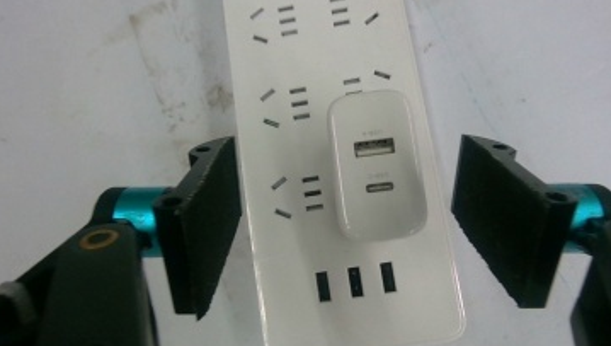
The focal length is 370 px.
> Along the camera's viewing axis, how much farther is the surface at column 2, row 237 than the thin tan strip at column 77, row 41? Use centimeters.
I can't answer that: there isn't a thin tan strip in the photo.
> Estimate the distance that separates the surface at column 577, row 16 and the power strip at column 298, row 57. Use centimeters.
approx. 14.9 cm
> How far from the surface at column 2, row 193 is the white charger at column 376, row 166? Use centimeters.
approx. 22.0 cm
